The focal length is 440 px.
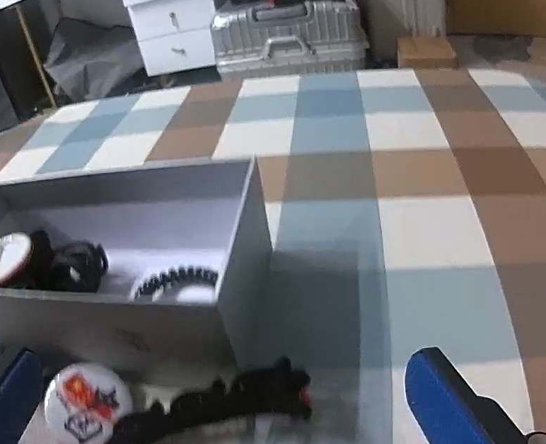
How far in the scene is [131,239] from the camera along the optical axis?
26.0 centimetres

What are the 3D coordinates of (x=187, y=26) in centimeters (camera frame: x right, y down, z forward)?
(-30.4, -72.9, 148.6)

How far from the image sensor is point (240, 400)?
15.5 centimetres

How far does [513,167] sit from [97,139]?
0.386 m

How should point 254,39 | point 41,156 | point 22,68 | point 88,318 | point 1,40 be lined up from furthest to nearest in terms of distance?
1. point 22,68
2. point 1,40
3. point 254,39
4. point 41,156
5. point 88,318

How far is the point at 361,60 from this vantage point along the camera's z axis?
1.285 m

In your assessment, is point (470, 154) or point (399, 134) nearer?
point (470, 154)

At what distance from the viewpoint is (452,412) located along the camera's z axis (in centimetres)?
8.5

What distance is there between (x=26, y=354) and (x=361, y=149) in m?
0.285

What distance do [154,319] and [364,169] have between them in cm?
20.2

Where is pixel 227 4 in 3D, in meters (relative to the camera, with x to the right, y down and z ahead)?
(-0.142, -0.747, 1.363)

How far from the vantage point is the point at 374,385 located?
0.179 m

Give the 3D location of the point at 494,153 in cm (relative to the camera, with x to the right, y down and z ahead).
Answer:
(17.1, -5.2, 30.3)

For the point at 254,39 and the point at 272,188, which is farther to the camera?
the point at 254,39

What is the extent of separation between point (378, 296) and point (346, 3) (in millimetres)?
1186

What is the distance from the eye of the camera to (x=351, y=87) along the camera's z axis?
0.425 m

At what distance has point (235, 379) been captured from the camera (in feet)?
0.530

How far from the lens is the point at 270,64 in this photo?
1.295 m

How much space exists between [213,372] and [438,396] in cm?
10.6

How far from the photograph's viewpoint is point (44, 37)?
1757mm

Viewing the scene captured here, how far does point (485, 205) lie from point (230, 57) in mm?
1193

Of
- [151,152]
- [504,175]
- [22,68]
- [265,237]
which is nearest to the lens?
[265,237]

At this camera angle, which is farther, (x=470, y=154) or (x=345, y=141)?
(x=345, y=141)
